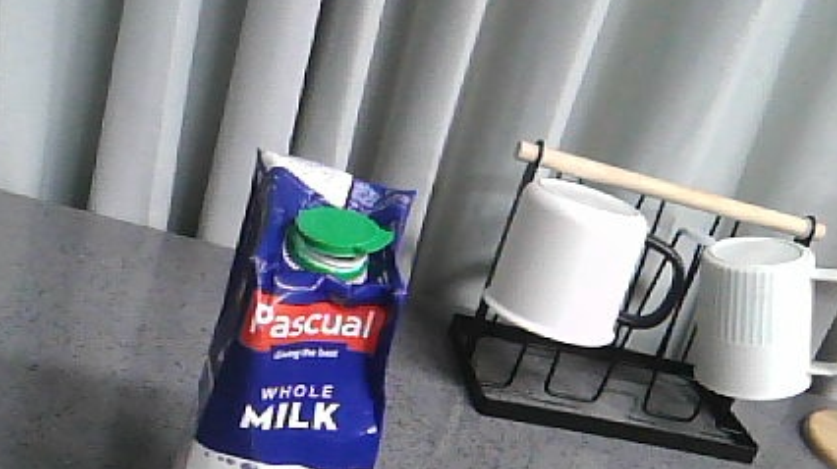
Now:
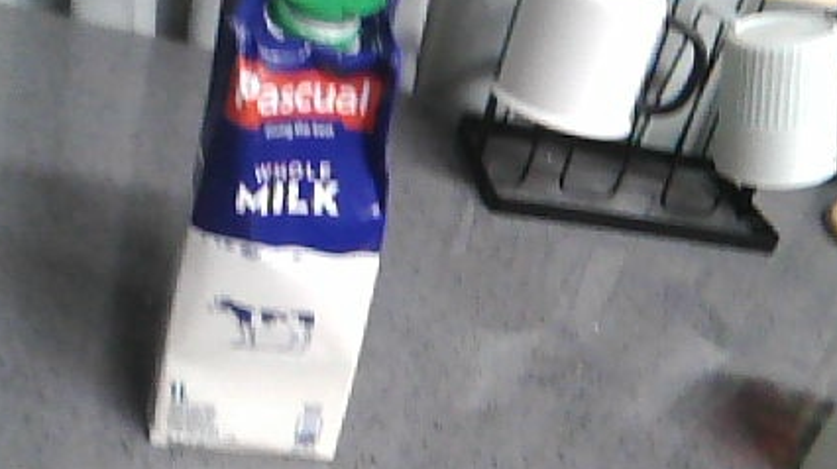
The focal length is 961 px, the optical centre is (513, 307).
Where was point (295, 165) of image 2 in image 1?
[300, 388]
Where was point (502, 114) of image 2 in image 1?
[491, 319]
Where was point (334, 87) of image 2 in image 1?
[342, 316]
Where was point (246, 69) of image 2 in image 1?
[262, 301]
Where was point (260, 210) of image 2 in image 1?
[262, 425]
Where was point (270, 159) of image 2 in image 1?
[277, 383]
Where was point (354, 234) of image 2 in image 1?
[351, 451]
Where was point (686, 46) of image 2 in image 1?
[666, 262]
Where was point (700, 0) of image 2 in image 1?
[678, 221]
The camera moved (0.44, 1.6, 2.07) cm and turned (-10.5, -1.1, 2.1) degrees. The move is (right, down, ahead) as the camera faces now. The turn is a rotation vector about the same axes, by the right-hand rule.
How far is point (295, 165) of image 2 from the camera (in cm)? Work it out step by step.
In image 1: (300, 388)
Lens distortion: small
With the camera's turn undone = (300, 388) rotated by (10.5, 1.1, -2.1) degrees = (319, 219)
Parallax in y = 219 - 165 = 54 px
Pixels from centre = 219 - 307 = -88 px
Depth = (focal length * move down - pixels from centre * move ahead) / parallax = (961 * 1.6 - (-88) * 2.07) / 54 = (1537.6 - (-182.16)) / 54 = 1719.76 / 54 = 31.8 cm
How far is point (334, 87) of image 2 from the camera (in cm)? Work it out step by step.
In image 1: (342, 316)
Lens distortion: small
With the camera's turn undone = (342, 316) rotated by (10.5, 1.1, -2.1) degrees = (356, 145)
Parallax in y = 145 - 87 = 58 px
Pixels from centre = 145 - 307 = -162 px
Depth = (focal length * move down - pixels from centre * move ahead) / parallax = (961 * 1.6 - (-162) * 2.07) / 58 = (1537.6 - (-335.34)) / 58 = 1872.94 / 58 = 32.3 cm
